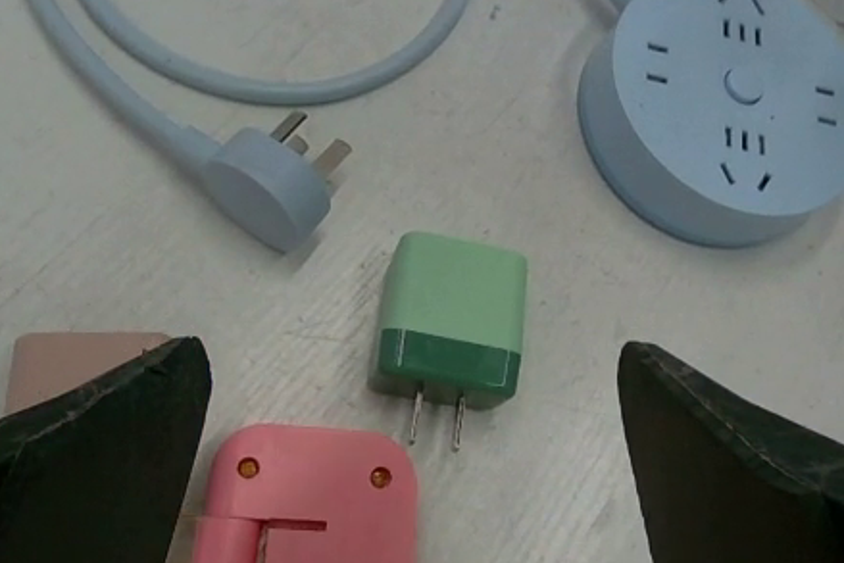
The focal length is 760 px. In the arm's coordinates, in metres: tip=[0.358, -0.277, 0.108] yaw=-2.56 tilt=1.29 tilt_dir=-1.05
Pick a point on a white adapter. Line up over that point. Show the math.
White adapter: pixel (723, 95)
Spot straight below the gripper: (368, 428)
Offset right in the image ~ 0.116 m
Offset up in the image ~ 0.119 m
Image right, in the arm's axes = (cos(yaw), sin(yaw)) = (cos(-2.56), sin(-2.56)) = (-0.836, -0.549)
Image up, in the arm's axes = (-sin(yaw), cos(yaw)) = (0.549, -0.836)
Move = offset right * image right + offset up * image up = 0.116 * (-0.836, -0.549) + 0.119 * (0.549, -0.836) = (-0.032, -0.163) m
Goal = tip + move = (0.358, -0.277) + (-0.032, -0.163) = (0.326, -0.440) m
Length of the move = sqrt((-0.032)**2 + (-0.163)**2) = 0.166 m
Already lined up (within 0.02 m)? 0.166 >= 0.02, so no
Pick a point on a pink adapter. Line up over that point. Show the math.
Pink adapter: pixel (304, 554)
Spot straight below the gripper: (368, 428)
Offset right in the image ~ -0.015 m
Offset up in the image ~ -0.033 m
Image right, in the arm's axes = (cos(yaw), sin(yaw)) = (cos(-2.56), sin(-2.56)) = (-0.836, -0.549)
Image up, in the arm's axes = (-sin(yaw), cos(yaw)) = (0.549, -0.836)
Move = offset right * image right + offset up * image up = -0.015 * (-0.836, -0.549) + (-0.033) * (0.549, -0.836) = (-0.006, 0.036) m
Goal = tip + move = (0.358, -0.277) + (-0.006, 0.036) = (0.352, -0.241) m
Length of the move = sqrt((-0.006)**2 + 0.036**2) = 0.036 m
Already lined up (within 0.02 m)? 0.036 >= 0.02, so no
